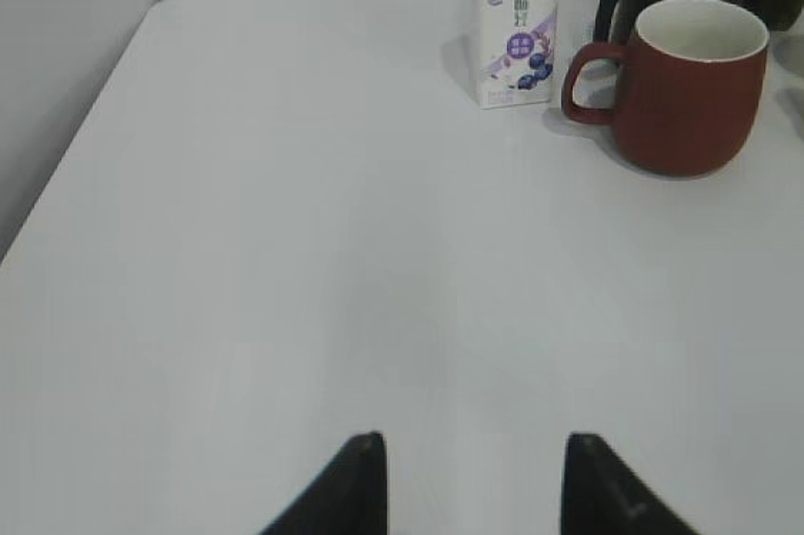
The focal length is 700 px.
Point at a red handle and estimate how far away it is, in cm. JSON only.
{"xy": [594, 52], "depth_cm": 44.2}
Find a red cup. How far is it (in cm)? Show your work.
Pixel: (664, 127)
Edge pixels: (574, 58), (757, 103)
Apparent size = √((757 - 574)² + (103 - 58)²) = 188 px
Real size ≈ 11.4 cm
Distance from the camera = focal length · real size / apparent size = 700 · 11.4 / 188 = 42.4 cm
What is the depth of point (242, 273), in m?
0.407
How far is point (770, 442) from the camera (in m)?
0.326
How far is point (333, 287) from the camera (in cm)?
39.8
